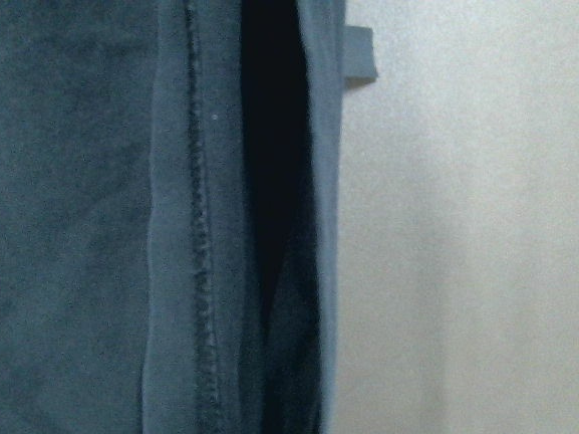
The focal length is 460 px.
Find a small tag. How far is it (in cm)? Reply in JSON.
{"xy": [359, 65], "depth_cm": 14.8}
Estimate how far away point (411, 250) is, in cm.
15.1
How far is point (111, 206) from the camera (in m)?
0.15
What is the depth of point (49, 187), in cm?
14.5
